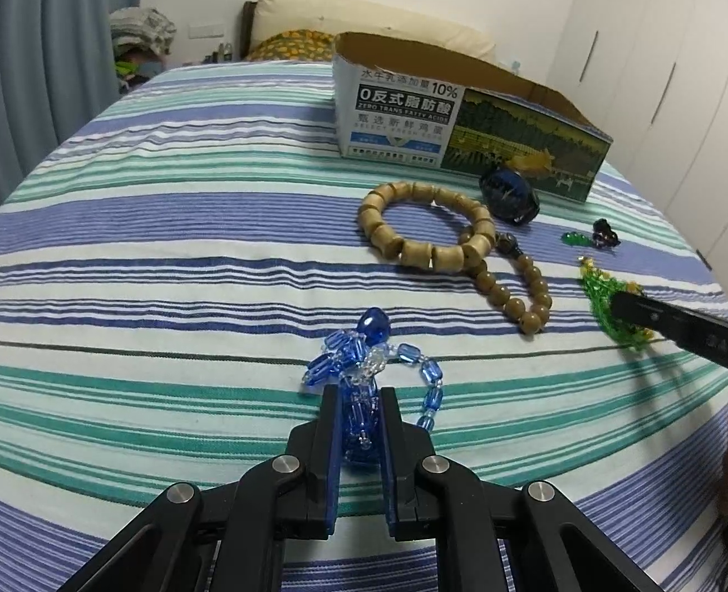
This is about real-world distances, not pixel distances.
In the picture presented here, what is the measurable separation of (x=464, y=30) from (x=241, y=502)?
2648 mm

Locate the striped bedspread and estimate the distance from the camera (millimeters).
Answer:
(165, 231), 171 millimeters

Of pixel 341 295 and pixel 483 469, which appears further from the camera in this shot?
pixel 341 295

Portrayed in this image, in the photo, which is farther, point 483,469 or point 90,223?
point 90,223

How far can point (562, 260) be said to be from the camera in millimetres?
225

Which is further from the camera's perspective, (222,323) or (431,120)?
(431,120)

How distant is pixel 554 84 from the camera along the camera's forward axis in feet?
6.972

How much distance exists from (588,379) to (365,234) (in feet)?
0.484

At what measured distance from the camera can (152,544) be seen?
0.045 m

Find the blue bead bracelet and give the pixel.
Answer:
[359, 366]

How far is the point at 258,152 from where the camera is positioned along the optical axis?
0.249 m

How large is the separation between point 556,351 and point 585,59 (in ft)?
9.427

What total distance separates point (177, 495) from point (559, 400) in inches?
6.21

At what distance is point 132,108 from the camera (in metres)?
0.322

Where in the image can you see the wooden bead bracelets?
(432, 226)

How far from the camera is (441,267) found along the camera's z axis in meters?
0.173

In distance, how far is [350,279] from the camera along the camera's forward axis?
16.9 centimetres

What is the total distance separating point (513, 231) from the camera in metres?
0.236

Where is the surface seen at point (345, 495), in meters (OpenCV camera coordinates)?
(-0.006, 0.065, 0.099)

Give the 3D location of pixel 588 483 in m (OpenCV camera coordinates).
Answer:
(0.099, 0.080, 0.110)
